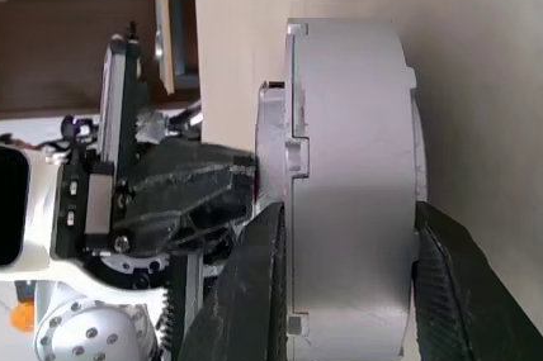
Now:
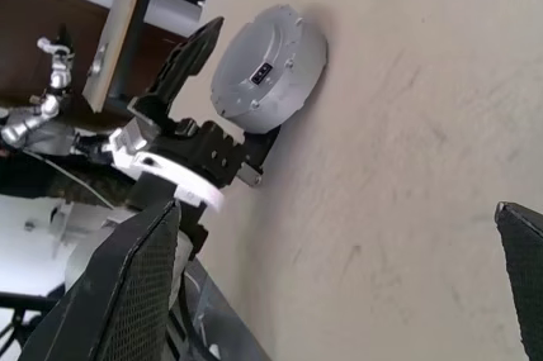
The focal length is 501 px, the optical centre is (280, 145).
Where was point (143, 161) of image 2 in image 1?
moved
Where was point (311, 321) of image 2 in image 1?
hidden
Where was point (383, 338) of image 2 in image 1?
hidden
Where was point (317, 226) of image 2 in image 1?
hidden
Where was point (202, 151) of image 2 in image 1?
moved
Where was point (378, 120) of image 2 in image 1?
hidden
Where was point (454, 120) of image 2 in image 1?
hidden
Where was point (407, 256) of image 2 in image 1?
hidden
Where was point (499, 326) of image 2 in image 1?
hidden
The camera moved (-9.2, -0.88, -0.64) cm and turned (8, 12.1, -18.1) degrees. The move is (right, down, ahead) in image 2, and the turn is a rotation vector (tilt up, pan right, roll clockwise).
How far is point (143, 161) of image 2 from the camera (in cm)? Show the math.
In image 1: it moved, so can't triangulate
Estimated depth ≈ 30.4 cm
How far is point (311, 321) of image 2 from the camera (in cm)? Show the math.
In image 1: hidden, so can't triangulate
Estimated depth ≈ 26.9 cm
